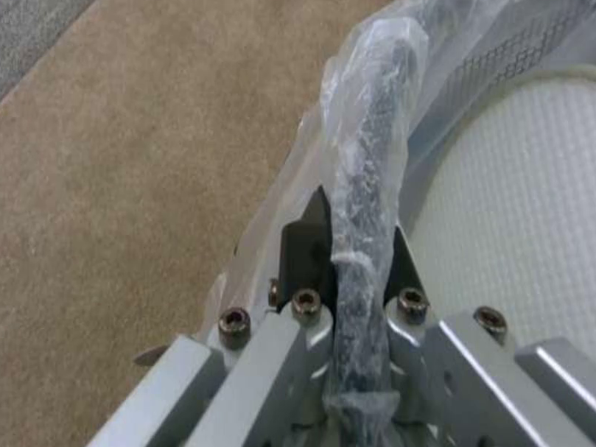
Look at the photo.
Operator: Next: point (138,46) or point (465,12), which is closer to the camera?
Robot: Point (465,12)
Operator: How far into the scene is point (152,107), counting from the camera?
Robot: Approximately 0.502 m
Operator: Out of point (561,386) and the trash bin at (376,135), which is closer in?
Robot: Point (561,386)
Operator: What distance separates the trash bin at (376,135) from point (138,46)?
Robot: Approximately 0.553 m
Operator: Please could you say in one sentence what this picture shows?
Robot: The picture shows a close view of a metal gripper around a plastic-covered rim, with a brown surface on one side and a pale, textured rounded area on the other.
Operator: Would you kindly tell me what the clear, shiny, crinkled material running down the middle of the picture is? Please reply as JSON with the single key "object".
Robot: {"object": "clear plastic sheeting"}
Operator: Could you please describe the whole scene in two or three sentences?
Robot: Silvery gripper parts with dark bolts reach in from the bottom of the view, on either side of a rim covered in clear, crinkled plastic. To the right of the rim is a pale, rounded area with a fine textured pattern, and some mesh shows through the plastic. A brown, speckled surface fills the left side, with a grey patch in the top left corner.
